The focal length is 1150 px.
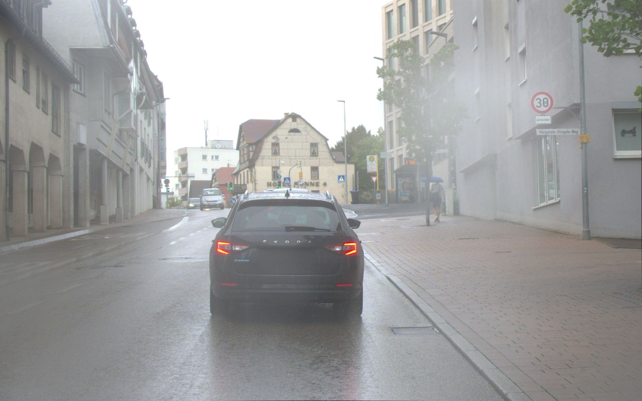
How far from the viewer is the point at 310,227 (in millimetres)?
12210

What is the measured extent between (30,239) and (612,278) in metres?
23.7

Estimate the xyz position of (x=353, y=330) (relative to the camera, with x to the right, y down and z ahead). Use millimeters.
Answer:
(370, 1411, 12137)

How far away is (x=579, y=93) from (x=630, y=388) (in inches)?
886

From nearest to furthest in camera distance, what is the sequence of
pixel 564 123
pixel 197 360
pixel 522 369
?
pixel 522 369 < pixel 197 360 < pixel 564 123

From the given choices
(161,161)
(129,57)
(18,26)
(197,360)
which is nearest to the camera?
(197,360)

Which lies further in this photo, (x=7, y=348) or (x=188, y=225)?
(x=188, y=225)

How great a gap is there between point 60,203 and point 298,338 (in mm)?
36032

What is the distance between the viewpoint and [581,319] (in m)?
12.4

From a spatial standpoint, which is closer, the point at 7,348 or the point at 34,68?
the point at 7,348

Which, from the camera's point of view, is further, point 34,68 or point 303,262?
point 34,68

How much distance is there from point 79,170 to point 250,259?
36.1m

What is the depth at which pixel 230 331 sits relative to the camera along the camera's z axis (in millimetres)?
12193

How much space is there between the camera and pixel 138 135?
5834cm

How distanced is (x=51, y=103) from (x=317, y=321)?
105 ft

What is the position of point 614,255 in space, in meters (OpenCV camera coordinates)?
(6.12, 1.22, 23.72)

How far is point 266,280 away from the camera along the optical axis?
39.9 feet

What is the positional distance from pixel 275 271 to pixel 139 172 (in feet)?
163

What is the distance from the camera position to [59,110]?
43.9m

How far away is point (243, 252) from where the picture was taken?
1218cm

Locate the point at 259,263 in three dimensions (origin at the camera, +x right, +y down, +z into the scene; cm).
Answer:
(-63, 71, 1217)

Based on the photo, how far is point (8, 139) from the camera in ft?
117

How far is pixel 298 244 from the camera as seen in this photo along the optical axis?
39.8 ft
